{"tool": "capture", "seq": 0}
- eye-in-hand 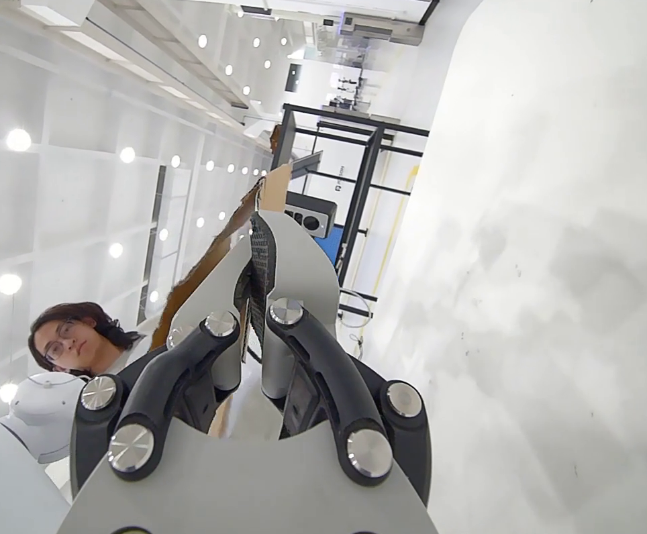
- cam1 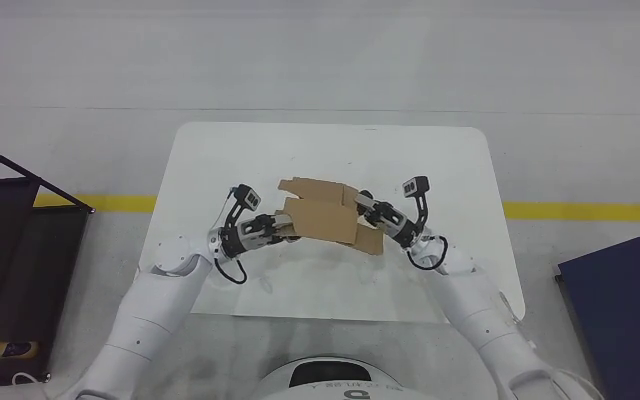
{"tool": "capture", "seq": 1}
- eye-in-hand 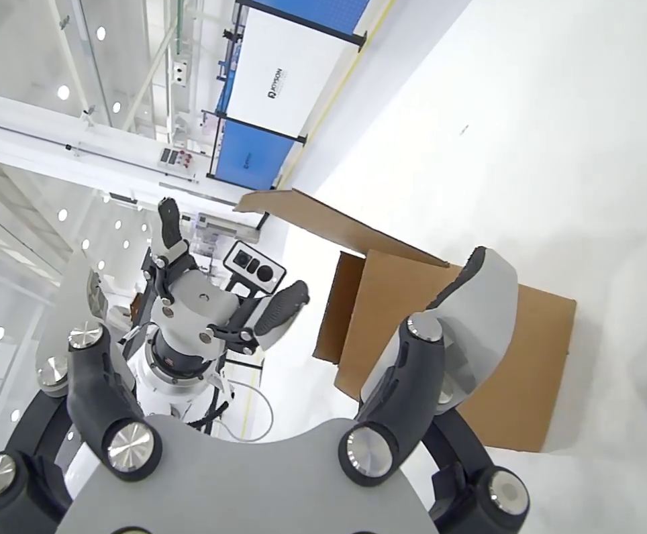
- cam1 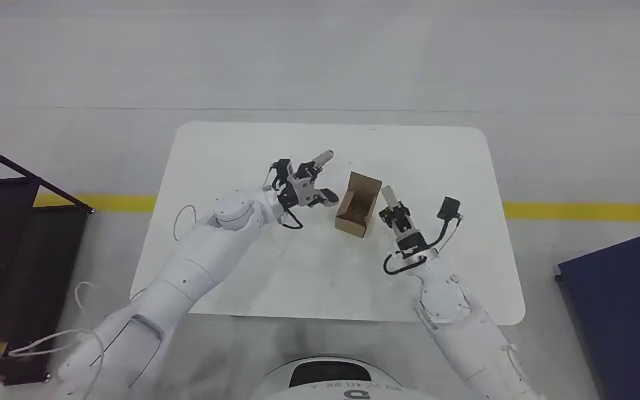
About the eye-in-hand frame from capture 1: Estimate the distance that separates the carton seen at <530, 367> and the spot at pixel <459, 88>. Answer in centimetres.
25.4 centimetres.
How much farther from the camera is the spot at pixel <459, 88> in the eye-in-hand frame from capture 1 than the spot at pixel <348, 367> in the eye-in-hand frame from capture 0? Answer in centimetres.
22.7 centimetres.
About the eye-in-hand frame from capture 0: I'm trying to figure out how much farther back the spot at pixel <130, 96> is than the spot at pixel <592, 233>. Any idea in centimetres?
345.4 centimetres.
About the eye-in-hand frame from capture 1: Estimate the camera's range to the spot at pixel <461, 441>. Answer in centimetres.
8.5 centimetres.
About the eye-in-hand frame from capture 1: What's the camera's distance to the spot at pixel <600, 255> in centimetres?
17.4 centimetres.
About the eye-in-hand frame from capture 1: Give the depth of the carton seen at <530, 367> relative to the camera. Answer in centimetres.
18.2 centimetres.
